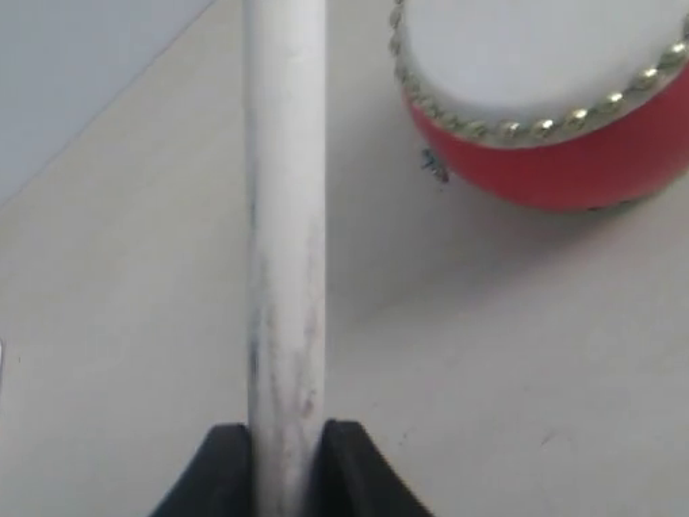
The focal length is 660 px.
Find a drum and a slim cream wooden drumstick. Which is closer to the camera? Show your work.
Drum: pixel (562, 104), depth ≈ 24.0 cm
Slim cream wooden drumstick: pixel (286, 30), depth ≈ 10.0 cm
Depths: 10.0 < 24.0
Closer: slim cream wooden drumstick
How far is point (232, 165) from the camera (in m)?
0.474
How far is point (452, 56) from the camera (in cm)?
26.7
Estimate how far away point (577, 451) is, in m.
0.307
